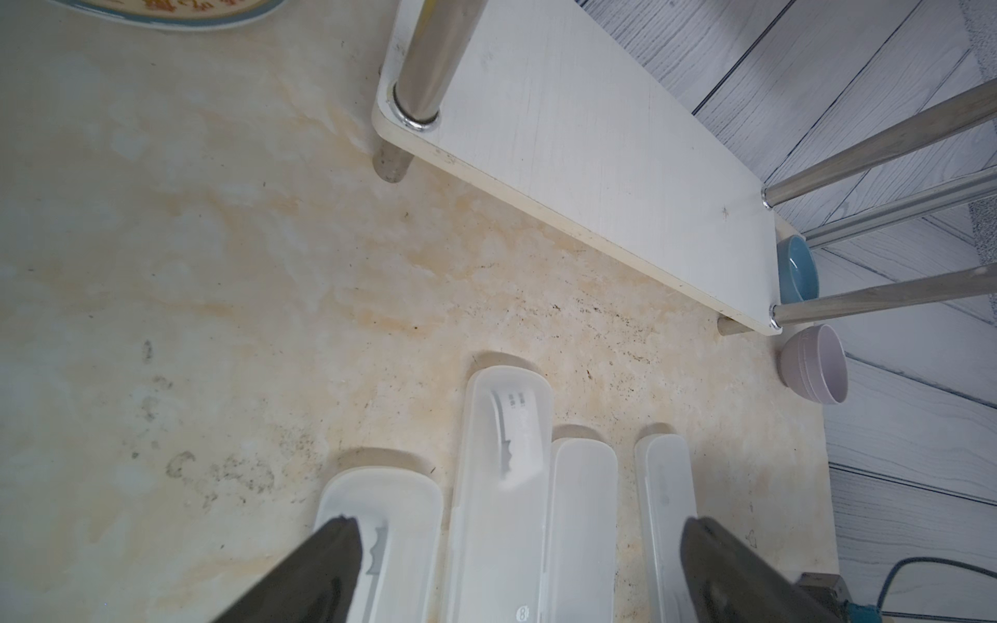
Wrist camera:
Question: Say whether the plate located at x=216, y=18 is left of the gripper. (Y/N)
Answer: Y

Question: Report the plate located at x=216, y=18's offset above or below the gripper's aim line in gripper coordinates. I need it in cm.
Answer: up by 14.6

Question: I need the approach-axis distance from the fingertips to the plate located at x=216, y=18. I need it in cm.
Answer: 18.7

